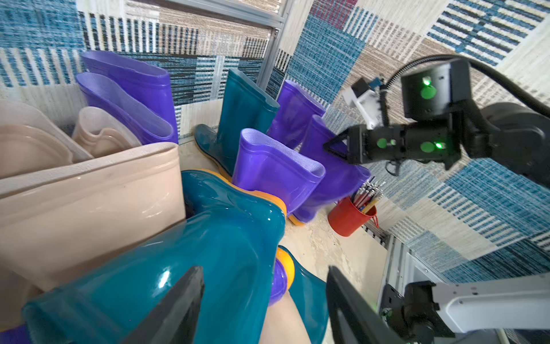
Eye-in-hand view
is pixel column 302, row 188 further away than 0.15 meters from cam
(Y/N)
Y

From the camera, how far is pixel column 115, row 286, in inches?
Depth: 5.8 inches.

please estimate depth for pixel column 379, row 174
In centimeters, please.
Its depth is about 67.9 centimeters.

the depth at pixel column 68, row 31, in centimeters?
That's 33.5 centimeters.

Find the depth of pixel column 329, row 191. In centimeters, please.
Approximately 41.7 centimeters.

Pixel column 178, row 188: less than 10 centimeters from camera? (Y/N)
N

